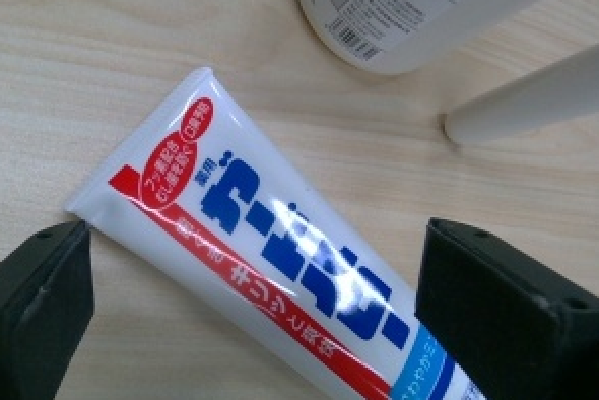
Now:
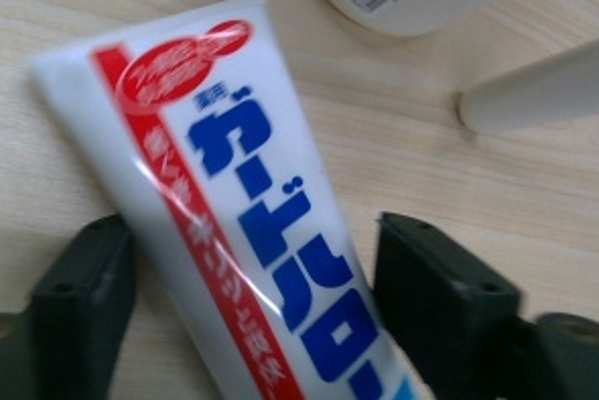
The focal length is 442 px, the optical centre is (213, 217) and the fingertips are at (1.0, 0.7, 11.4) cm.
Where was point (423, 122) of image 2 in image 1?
[416, 140]
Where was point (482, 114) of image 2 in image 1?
[464, 130]
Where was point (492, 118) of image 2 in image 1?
[473, 132]
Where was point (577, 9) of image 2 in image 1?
[535, 39]
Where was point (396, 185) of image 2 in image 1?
[400, 191]
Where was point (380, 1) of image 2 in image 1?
[373, 52]
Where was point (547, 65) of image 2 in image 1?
[516, 86]
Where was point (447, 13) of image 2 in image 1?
[426, 56]
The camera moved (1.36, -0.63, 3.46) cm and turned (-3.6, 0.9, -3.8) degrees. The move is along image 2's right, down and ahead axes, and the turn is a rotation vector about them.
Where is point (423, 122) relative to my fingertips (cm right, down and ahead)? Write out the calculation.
In image 1: (416, 140)
Lens distortion: small
Without the rotation = (416, 140) rotated by (3.6, -0.9, 3.8) degrees = (416, 125)
Disparity in x = 416 - 423 = -7 px, too small to triangulate
Estimated depth: about 14.4 cm
Right of the camera = (x - centre x) * depth / focal length = (423 - 213) * 14.4 / 442 = 6.8 cm
Down from the camera = (y - centre y) * depth / focal length = (122 - 217) * 14.4 / 442 = -3.1 cm
From the fingertips = (right, down, depth) - fingertips = (6.8, -3.1, 14.4) - (1.0, 0.7, 11.4) = (5.8, -3.8, 3.0) cm
If I closed now, would that point be between the fingertips? no
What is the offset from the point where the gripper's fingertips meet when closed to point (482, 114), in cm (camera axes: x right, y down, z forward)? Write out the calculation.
In image 1: (464, 130)
Lens distortion: small
Without the rotation = (464, 130) rotated by (3.6, -0.9, 3.8) degrees = (464, 118)
Disparity in x = 464 - 482 = -18 px
Pixels from centre = 464 - 213 = 251 px
Depth = (focal length * move right - pixels from centre * move ahead) / disparity = (442 * 1.36 - 251 * 3.46) / (-18) = (601.12 - 868.46) / (-18) = -267.34 / (-18) = 14.9 cm
Right of the camera = (x - centre x) * depth / focal length = (482 - 213) * 14.9 / 442 = 9.1 cm
Down from the camera = (y - centre y) * depth / focal length = (114 - 217) * 14.9 / 442 = -3.5 cm
From the fingertips = (right, down, depth) - fingertips = (9.1, -3.5, 14.9) - (1.0, 0.7, 11.4) = (8.1, -4.2, 3.5) cm
If I closed now, would that point be between the fingertips? no
